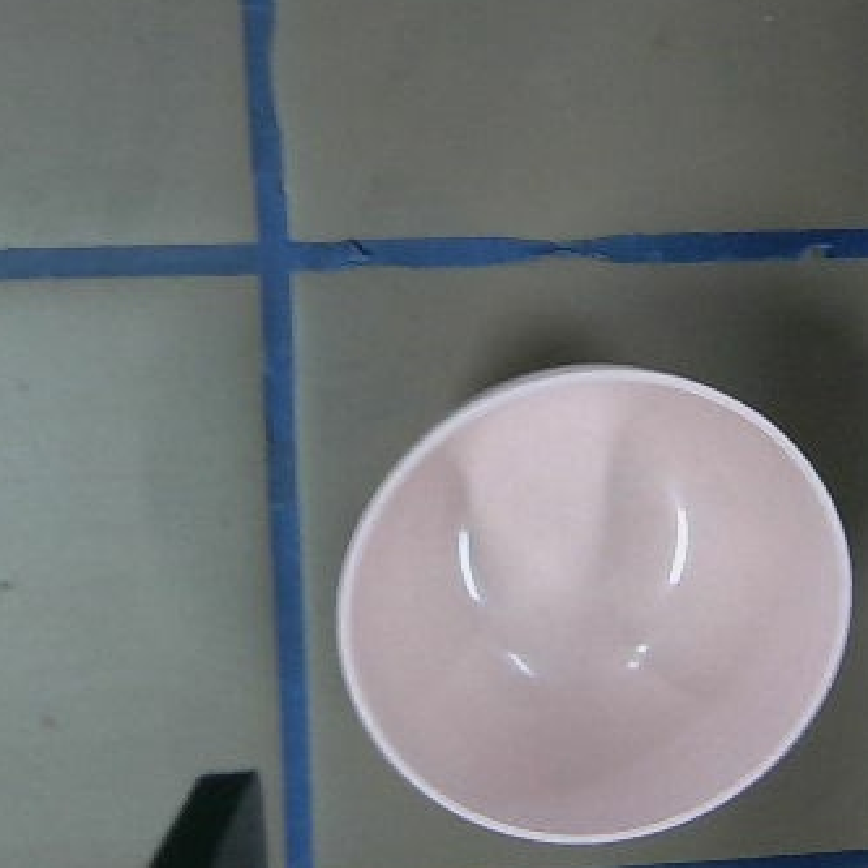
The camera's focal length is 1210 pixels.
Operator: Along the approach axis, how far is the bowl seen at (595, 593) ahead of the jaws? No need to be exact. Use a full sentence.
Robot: The axial distance from the jaws to the bowl seen at (595, 593) is 23 cm.
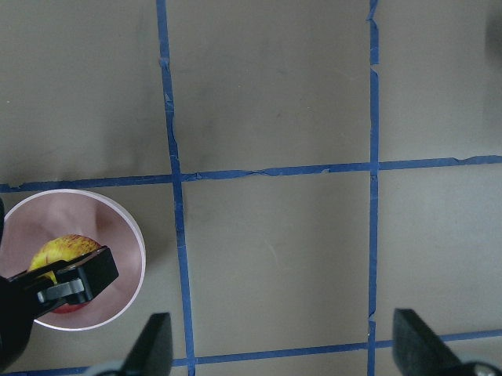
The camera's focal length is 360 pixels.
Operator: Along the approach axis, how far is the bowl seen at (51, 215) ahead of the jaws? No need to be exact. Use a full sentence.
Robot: The axial distance from the jaws to the bowl seen at (51, 215) is 26 cm.
